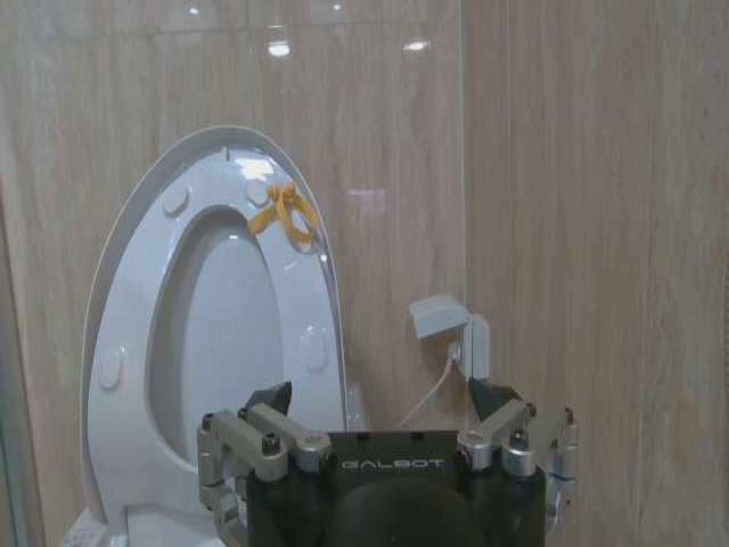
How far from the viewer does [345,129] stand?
0.859 metres

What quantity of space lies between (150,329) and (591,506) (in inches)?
24.59

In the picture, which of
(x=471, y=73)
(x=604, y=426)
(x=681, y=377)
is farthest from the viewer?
(x=471, y=73)

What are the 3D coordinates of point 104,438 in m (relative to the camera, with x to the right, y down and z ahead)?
(-0.379, 0.174, 0.528)

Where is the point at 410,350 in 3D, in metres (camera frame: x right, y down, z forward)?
(0.107, 0.133, 0.903)

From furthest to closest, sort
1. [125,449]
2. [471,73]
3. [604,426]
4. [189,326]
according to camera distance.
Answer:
[471,73]
[189,326]
[125,449]
[604,426]

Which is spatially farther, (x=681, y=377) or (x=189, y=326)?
(x=189, y=326)

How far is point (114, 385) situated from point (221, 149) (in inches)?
12.47

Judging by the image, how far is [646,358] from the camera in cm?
35.5

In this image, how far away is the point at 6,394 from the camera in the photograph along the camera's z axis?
0.852 m

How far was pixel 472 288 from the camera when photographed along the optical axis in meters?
0.854

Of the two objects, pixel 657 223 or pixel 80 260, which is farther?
pixel 80 260

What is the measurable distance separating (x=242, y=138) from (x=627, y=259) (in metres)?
0.557

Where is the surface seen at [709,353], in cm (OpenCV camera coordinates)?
(27.6, 4.6, 29.4)

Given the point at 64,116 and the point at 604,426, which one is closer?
the point at 604,426

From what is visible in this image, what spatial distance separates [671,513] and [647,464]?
0.035 metres

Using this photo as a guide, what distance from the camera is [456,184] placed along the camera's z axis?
0.883m

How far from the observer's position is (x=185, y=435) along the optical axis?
22.28 inches

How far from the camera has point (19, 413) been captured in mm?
857

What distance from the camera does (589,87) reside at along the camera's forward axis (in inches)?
16.78

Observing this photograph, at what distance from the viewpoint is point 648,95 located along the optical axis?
347 mm

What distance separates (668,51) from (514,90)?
0.296m

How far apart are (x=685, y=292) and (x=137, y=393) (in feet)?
2.137
